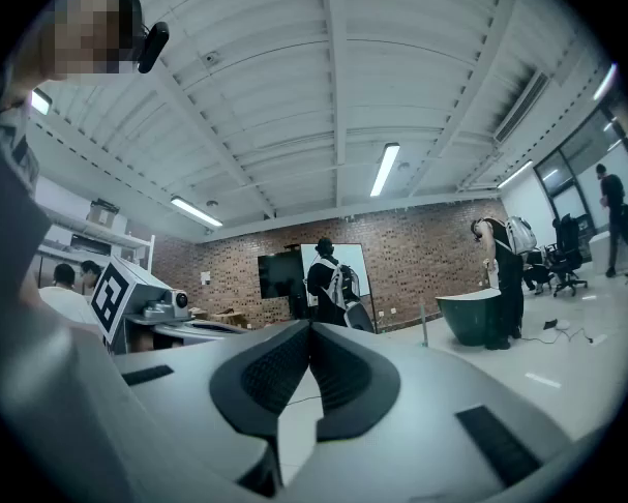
Which sits closer to the camera, the spot at x=247, y=241 or the spot at x=242, y=198, in this frame? Return JSON.
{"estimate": "spot at x=242, y=198"}
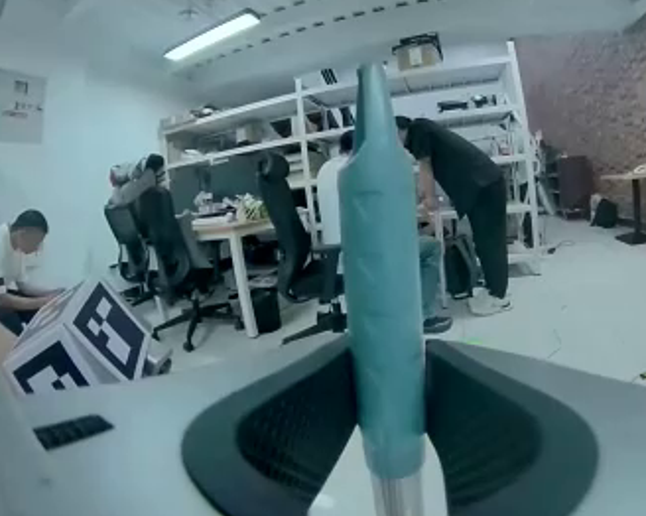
Which sits closer to the camera, the spot at x=156, y=30 or the spot at x=402, y=48, in this frame? Return JSON.
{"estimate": "spot at x=402, y=48"}
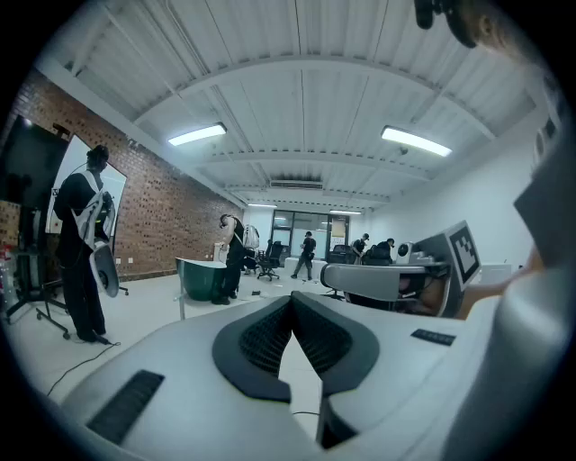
Which sits closer to the camera, the dark green tub at pixel x=199, y=274 or the spot at x=243, y=157, in this frame? Return JSON.
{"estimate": "dark green tub at pixel x=199, y=274"}
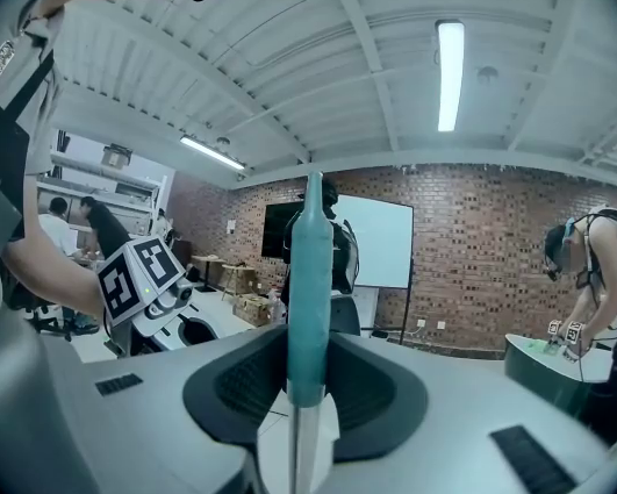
Which sits closer to the camera, the broom handle at pixel x=309, y=285 or the spot at x=272, y=240, in this frame? Return JSON.
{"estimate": "broom handle at pixel x=309, y=285"}
